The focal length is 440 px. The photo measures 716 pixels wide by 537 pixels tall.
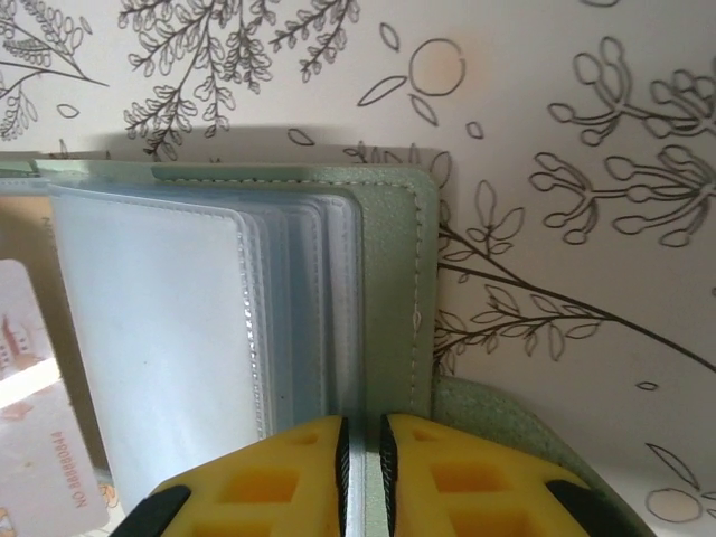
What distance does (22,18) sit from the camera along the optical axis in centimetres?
9.7

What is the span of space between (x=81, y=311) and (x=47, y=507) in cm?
6.0

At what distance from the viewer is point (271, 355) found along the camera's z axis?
8.8 cm

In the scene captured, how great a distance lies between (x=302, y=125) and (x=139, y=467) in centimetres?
10.1

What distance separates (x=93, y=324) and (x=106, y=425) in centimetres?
3.2

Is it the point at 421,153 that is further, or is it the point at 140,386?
the point at 140,386

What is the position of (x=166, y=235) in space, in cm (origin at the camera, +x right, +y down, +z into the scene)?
(-3.9, -0.7, 8.7)

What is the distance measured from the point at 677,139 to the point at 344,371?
7.0 cm

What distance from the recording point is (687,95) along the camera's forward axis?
6.0cm

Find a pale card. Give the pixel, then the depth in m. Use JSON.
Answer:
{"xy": [34, 414], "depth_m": 0.112}

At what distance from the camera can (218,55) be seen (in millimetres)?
83

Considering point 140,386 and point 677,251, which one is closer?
point 677,251

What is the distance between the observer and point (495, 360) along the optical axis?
8.4 cm

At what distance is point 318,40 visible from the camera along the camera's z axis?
7.6 cm

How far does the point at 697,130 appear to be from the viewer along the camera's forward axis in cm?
6.1

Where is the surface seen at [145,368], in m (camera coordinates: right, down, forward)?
(-0.051, 0.024, 0.102)

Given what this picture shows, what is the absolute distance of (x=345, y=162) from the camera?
82mm

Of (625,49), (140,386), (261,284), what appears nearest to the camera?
(625,49)
